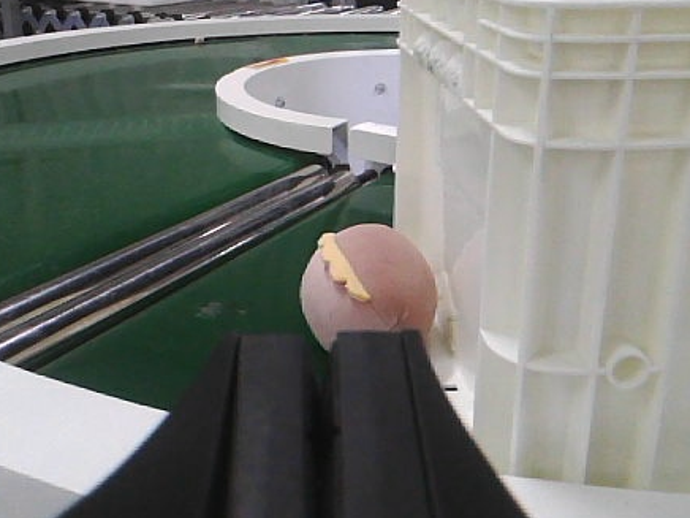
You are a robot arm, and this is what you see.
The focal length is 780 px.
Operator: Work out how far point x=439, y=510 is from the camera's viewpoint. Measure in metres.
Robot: 0.081 metres or so.
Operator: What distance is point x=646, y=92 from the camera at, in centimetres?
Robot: 26.7 centimetres from the camera.
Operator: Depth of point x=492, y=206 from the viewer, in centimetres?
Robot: 30.8 centimetres.
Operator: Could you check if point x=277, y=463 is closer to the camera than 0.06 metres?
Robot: no
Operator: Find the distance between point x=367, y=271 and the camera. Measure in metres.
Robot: 0.433 metres, roughly.
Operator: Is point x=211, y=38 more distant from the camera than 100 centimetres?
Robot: yes
